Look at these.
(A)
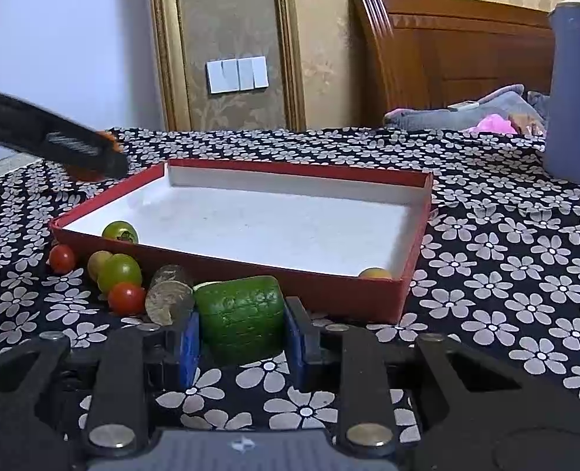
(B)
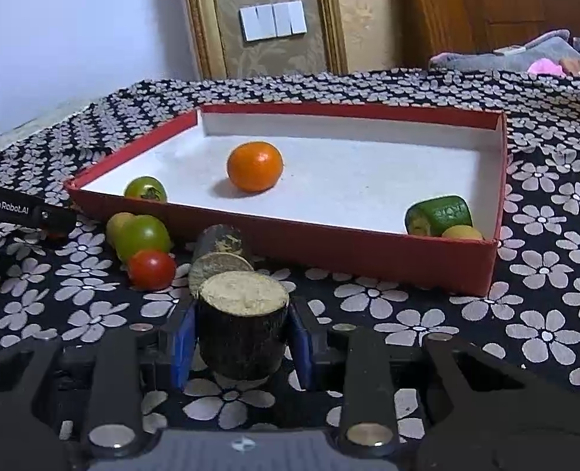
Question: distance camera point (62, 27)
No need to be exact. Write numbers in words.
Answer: Ninety-three centimetres.

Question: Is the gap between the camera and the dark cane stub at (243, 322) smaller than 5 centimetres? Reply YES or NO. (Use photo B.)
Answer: NO.

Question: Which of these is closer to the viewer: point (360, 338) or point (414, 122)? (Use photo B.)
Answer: Point (360, 338).

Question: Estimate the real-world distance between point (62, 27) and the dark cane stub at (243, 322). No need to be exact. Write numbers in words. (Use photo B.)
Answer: One hundred fourteen centimetres.

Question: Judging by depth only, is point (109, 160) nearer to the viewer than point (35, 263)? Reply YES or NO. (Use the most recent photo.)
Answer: NO.

